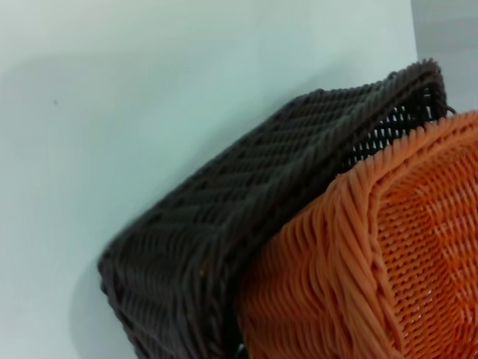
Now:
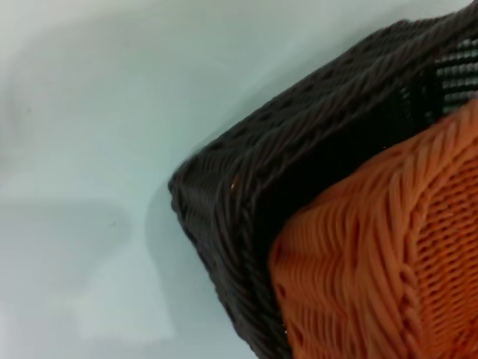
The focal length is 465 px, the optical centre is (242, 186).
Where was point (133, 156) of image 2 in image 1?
[57, 233]
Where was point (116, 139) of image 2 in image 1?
[38, 214]
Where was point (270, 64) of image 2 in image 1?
[201, 130]
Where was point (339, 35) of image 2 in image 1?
[263, 103]
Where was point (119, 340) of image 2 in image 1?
out of view
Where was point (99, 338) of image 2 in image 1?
out of view
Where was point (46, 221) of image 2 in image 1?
out of view
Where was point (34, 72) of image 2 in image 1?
out of view
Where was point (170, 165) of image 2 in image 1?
[99, 241]
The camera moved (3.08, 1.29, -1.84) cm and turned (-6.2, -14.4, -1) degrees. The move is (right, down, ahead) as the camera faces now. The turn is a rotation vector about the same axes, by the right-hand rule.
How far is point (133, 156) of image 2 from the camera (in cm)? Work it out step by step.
Same point in image 1: (57, 233)
Lens distortion: small
Corrected for the turn = (57, 233) rotated by (6.2, 14.4, 1) degrees = (183, 179)
Shift in x = 183 - 133 = 50 px
Pixels from centre = 183 - 242 = -59 px
Depth = (focal length × move right - pixels from centre × move ahead) / shift = (465 × 3.08 - (-59) × (-1.84)) / 50 = (1432.2 - 108.56) / 50 = 1323.64 / 50 = 26.5 cm
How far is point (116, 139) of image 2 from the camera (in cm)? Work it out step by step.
Same point in image 1: (38, 214)
Lens distortion: small
Corrected for the turn = (38, 214) rotated by (6.2, 14.4, 1) degrees = (166, 161)
Shift in x = 166 - 116 = 50 px
Pixels from centre = 166 - 242 = -76 px
Depth = (focal length × move right - pixels from centre × move ahead) / shift = (465 × 3.08 - (-76) × (-1.84)) / 50 = (1432.2 - 139.84) / 50 = 1292.36 / 50 = 25.8 cm
